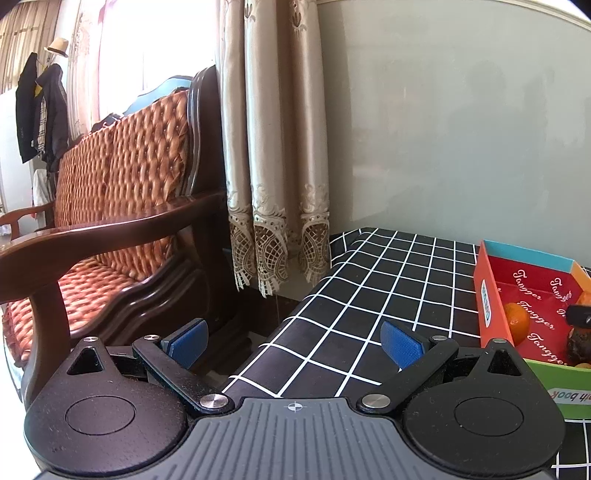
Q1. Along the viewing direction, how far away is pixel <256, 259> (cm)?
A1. 57

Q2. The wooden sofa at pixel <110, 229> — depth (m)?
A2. 0.37

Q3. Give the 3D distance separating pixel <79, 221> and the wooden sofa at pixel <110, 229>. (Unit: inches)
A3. 36

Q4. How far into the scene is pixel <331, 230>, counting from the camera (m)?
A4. 0.65

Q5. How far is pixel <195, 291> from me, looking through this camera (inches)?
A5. 24

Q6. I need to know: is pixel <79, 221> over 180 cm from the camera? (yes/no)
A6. No.

